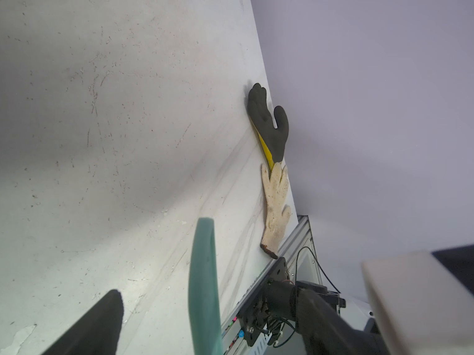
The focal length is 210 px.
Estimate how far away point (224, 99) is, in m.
0.422
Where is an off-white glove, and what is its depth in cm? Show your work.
Position in the image: (275, 184)
Edge pixels: (275, 258), (276, 163)
Size in pixels = sqrt((276 - 275)^2 + (258 - 163)^2) = 95 px
Real size: about 21.5 cm
Distance from the camera = focal length * real size / size in pixels = 210 * 21.5 / 95 = 47.5 cm
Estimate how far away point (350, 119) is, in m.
0.526
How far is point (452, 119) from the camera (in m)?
0.422
